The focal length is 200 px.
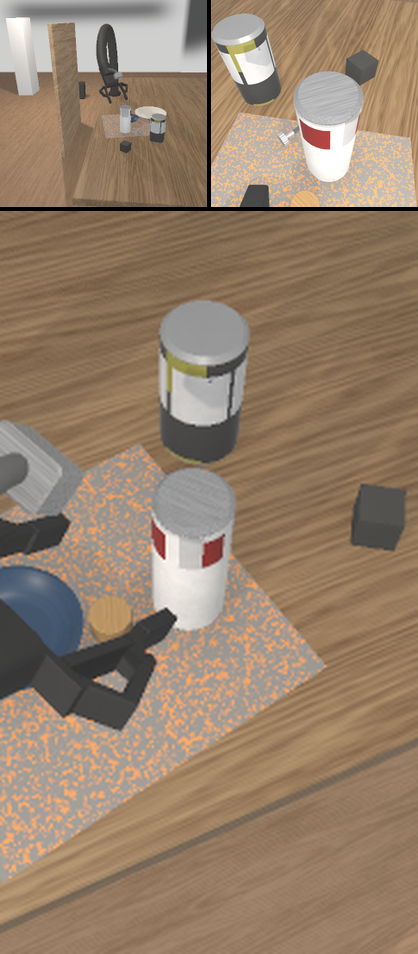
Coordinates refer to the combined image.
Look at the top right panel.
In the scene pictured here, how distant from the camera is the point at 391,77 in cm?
34.1

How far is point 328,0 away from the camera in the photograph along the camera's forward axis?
0.523 meters

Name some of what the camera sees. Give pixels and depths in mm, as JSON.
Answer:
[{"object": "block", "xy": [361, 67], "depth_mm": 310}, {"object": "bolt", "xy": [287, 136], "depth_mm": 267}, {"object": "can", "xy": [328, 122], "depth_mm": 138}]

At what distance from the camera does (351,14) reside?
18.61 inches

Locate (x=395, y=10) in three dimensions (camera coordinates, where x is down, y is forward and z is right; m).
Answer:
(-0.216, 0.474, 0.187)

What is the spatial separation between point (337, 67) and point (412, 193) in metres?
0.224

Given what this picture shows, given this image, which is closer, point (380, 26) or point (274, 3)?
point (380, 26)

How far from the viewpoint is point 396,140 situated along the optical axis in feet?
0.885

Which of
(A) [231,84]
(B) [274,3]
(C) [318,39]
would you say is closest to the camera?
(A) [231,84]

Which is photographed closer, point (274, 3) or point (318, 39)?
point (318, 39)

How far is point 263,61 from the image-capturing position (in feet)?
0.852

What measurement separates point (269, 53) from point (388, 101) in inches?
7.46

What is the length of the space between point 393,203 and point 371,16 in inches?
15.33

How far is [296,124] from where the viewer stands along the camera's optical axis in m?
0.294

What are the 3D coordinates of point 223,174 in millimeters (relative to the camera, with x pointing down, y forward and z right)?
(91, 252, -117)

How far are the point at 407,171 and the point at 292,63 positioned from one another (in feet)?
0.837

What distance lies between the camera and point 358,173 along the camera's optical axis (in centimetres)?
24.6

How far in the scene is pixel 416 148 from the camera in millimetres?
262
